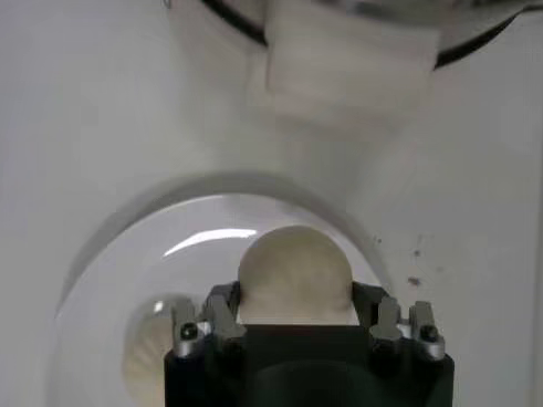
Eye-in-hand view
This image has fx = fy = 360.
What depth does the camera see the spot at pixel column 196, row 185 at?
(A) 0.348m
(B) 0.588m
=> (A) 0.348m
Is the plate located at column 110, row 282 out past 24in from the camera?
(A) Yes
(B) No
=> (B) No
